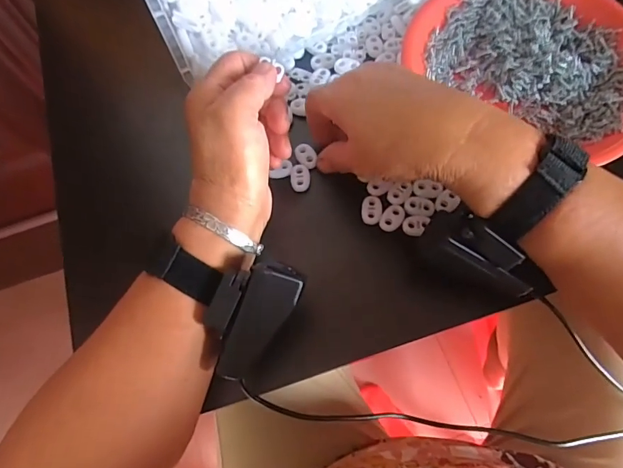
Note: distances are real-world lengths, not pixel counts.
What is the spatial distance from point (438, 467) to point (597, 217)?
0.717 ft

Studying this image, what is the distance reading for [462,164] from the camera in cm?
23.5

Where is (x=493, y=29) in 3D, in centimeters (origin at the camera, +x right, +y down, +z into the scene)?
(15.6, -17.4, 36.3)

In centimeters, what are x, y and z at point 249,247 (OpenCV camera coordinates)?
(-3.9, 0.8, 26.1)

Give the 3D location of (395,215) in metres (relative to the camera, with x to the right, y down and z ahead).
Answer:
(0.063, -0.014, 0.320)

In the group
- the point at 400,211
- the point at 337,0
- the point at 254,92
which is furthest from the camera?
the point at 337,0

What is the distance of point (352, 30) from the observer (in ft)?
1.249

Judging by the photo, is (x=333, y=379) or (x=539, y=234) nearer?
(x=539, y=234)

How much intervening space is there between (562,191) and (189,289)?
21.2cm

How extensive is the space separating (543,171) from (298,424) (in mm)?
353

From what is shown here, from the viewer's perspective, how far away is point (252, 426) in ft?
1.461

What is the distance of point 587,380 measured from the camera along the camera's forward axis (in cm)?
37.9

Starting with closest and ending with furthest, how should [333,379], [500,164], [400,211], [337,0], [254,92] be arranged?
1. [500,164]
2. [254,92]
3. [400,211]
4. [337,0]
5. [333,379]

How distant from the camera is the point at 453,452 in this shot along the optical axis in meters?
0.356

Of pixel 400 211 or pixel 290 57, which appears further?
pixel 290 57

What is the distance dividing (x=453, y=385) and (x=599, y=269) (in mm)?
835

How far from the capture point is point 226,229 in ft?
0.822

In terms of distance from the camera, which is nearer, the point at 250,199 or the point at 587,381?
the point at 250,199

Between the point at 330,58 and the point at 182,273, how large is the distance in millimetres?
237

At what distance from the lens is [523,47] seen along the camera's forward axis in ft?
1.155

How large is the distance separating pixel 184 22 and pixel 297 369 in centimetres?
27.7

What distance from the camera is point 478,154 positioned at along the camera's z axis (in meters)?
0.231

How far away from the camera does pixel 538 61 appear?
0.346m
